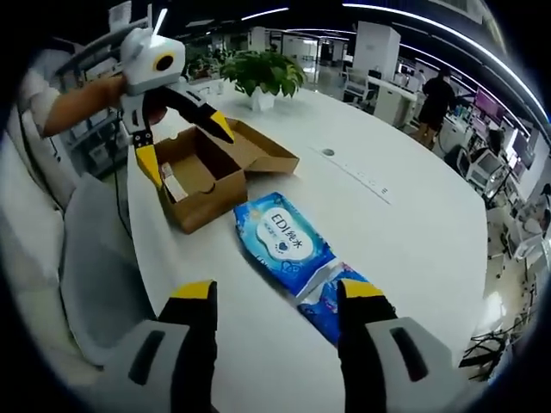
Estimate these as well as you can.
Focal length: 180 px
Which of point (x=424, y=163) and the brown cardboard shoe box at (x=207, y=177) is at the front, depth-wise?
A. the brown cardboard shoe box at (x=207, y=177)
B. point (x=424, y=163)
A. the brown cardboard shoe box at (x=207, y=177)
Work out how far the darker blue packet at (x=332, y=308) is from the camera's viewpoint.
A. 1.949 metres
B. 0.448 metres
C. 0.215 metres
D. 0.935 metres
C. 0.215 metres
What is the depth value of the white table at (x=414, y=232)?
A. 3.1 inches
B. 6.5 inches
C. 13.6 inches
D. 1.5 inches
C. 13.6 inches
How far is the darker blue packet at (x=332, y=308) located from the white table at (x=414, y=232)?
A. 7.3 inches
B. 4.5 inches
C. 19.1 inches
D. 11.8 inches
D. 11.8 inches
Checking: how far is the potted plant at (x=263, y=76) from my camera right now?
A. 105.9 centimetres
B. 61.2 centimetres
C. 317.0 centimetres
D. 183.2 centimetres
B. 61.2 centimetres
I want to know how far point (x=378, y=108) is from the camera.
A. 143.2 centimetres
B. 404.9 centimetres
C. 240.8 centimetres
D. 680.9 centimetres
C. 240.8 centimetres
